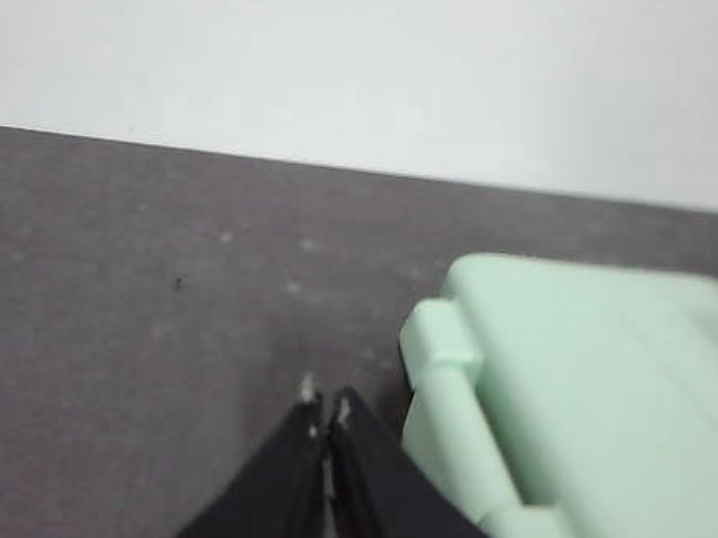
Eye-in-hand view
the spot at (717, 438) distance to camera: 26 cm
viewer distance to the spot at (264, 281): 49 cm
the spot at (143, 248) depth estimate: 50 cm
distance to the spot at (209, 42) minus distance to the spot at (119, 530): 37 cm
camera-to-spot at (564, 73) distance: 72 cm
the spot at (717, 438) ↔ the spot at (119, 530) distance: 22 cm
